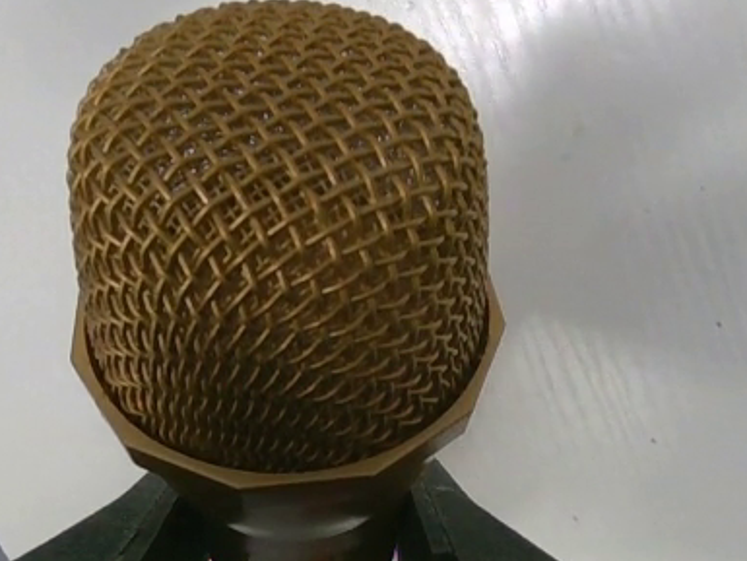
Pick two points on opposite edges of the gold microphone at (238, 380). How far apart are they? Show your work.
Actual size: about 4.5 cm
Edge pixels: (87, 385), (486, 372)
Size in the image = sqrt((486 - 87)^2 + (385 - 372)^2) = 399 px
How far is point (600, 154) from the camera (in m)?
0.161
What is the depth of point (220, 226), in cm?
6.8
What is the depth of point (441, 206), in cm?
7.5
